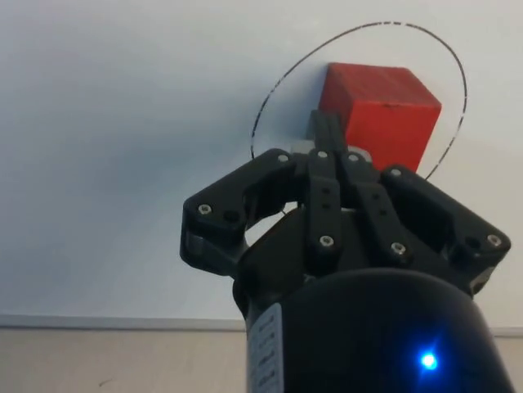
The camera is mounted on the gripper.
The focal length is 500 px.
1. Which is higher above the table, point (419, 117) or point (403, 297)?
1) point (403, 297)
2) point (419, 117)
1)
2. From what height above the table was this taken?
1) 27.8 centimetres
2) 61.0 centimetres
1)
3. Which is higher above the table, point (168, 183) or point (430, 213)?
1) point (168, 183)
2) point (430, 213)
2)
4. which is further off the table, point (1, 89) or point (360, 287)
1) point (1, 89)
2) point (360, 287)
2)
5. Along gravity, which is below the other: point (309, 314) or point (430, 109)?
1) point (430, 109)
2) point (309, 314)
1)
